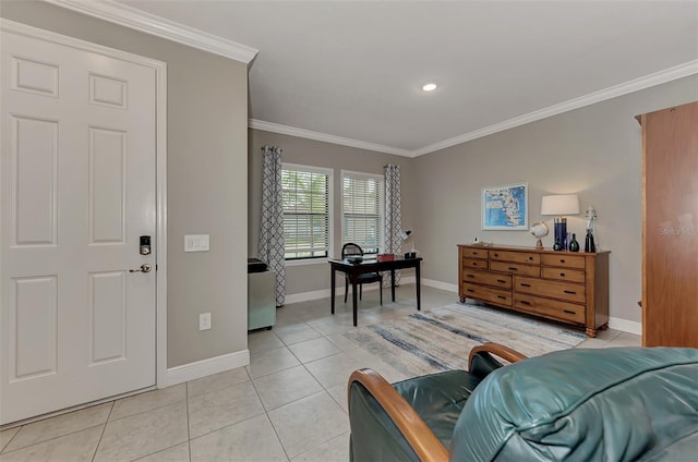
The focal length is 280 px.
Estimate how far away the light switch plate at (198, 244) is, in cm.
219.7
